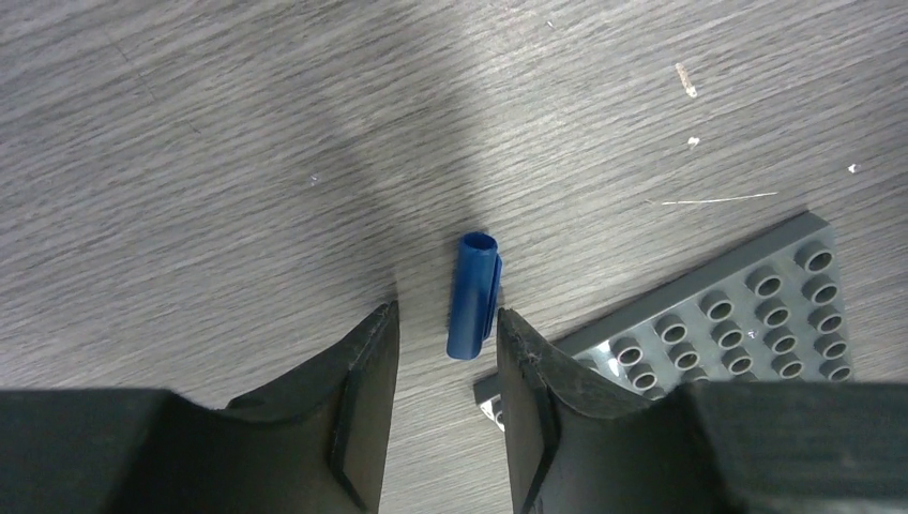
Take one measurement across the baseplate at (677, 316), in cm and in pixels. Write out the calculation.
Actual span ≈ 8.5 cm
Edge pixels: (578, 330), (842, 294)
Apparent span = √((842 − 578)² + (330 − 294)²) = 266 px
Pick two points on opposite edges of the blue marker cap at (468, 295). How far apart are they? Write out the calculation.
Actual span ≈ 1.4 cm
Edge pixels: (453, 293), (496, 299)
Apparent span = √((496 − 453)² + (299 − 293)²) = 43 px
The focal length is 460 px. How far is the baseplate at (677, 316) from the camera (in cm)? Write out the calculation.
Depth = focal length × actual span ÷ apparent span = 460 × 8.5 ÷ 266 = 14.7 cm
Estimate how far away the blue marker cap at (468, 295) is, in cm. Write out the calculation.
Depth = focal length × actual span ÷ apparent span = 460 × 1.4 ÷ 43 = 15.0 cm
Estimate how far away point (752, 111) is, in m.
0.12
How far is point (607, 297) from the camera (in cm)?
15.7
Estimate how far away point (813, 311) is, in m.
0.16
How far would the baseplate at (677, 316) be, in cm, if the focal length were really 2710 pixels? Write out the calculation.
Depth = focal length × actual span ÷ apparent span = 2710 × 8.5 ÷ 266 = 86.6 cm
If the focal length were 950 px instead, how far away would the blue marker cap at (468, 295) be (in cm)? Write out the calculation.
Depth = focal length × actual span ÷ apparent span = 950 × 1.4 ÷ 43 = 30.9 cm
